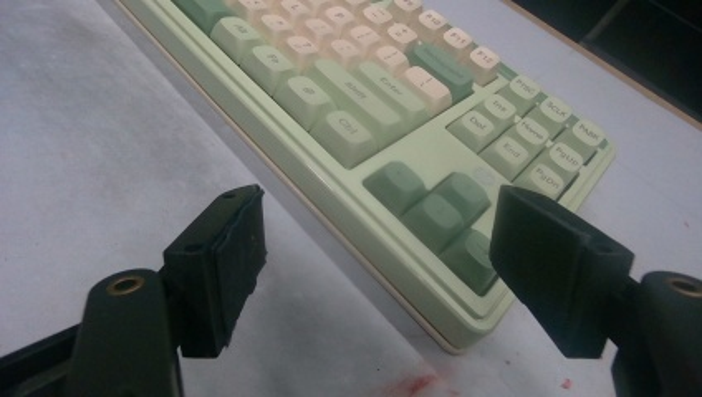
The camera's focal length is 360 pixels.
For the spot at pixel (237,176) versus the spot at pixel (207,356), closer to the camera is the spot at pixel (207,356).
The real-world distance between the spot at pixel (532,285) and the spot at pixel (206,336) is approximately 2.8 inches.
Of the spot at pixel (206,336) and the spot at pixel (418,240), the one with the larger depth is the spot at pixel (418,240).
